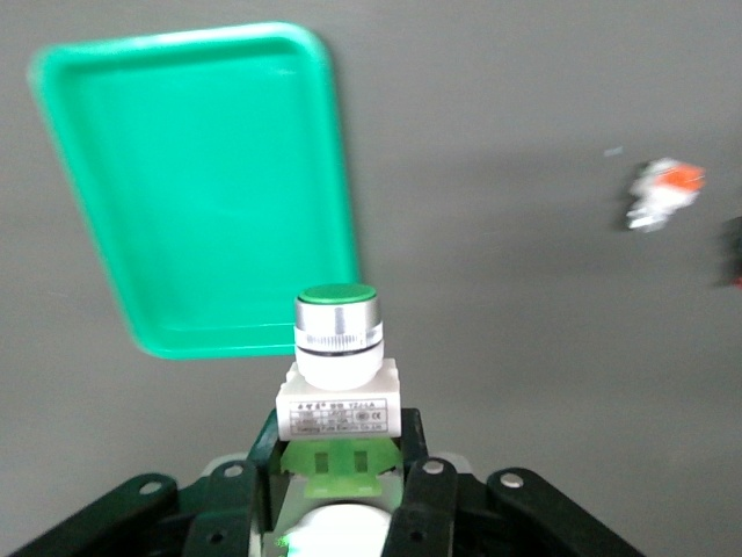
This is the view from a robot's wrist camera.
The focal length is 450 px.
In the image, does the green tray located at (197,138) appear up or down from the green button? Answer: up
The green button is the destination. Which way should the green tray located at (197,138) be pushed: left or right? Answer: right
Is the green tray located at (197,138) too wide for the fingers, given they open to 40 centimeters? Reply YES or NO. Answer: NO
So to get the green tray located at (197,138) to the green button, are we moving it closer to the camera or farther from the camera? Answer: closer
